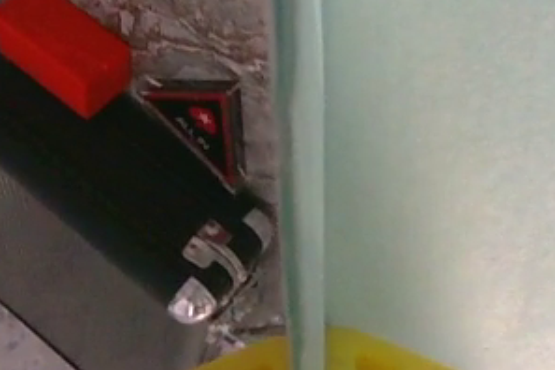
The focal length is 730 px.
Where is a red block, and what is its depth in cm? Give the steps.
Location: (45, 36)
Edges: (3, 0), (121, 93)
Span in pixels = √((121 − 3)² + (93 − 0)²) = 150 px
Actual span ≈ 6.8 cm
Distance from the camera = focal length × actual span ÷ span in pixels = 730 × 6.8 ÷ 150 = 33.1 cm
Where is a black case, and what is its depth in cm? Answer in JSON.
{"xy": [96, 225], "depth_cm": 32.3}
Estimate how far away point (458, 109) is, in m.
0.135
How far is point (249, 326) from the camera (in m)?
0.410
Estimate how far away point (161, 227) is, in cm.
32.5
